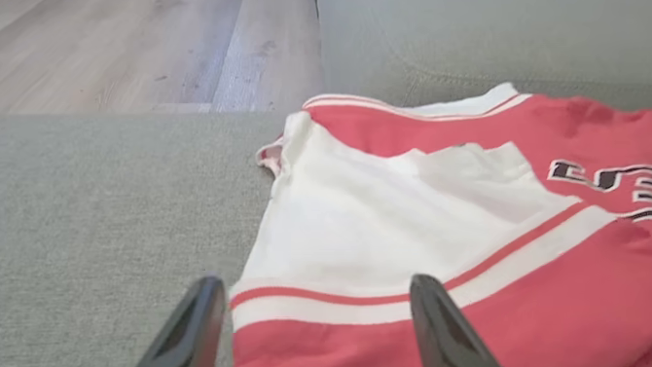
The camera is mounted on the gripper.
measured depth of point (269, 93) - 1.218 m.
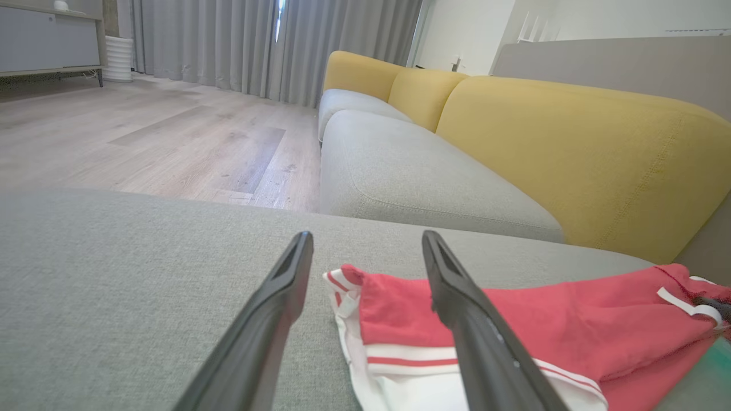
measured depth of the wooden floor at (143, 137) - 1.397 m.
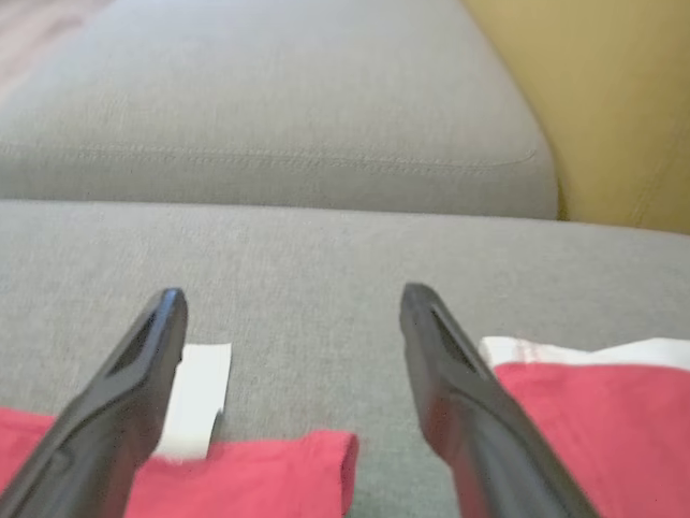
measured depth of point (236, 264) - 0.275 m.
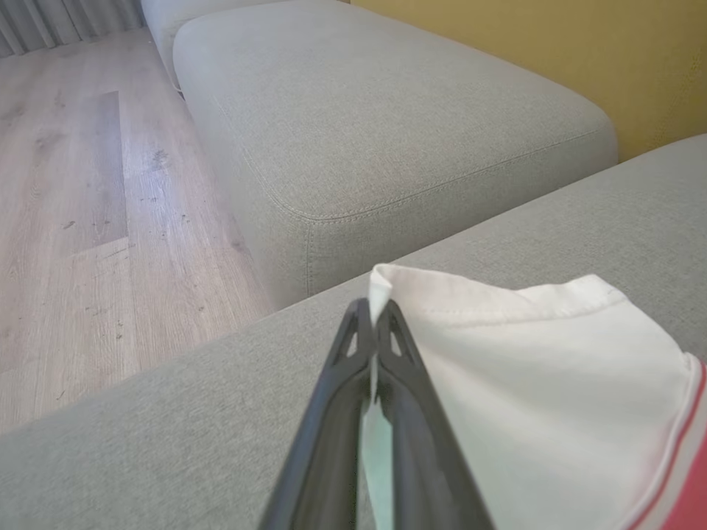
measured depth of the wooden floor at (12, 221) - 1.024 m.
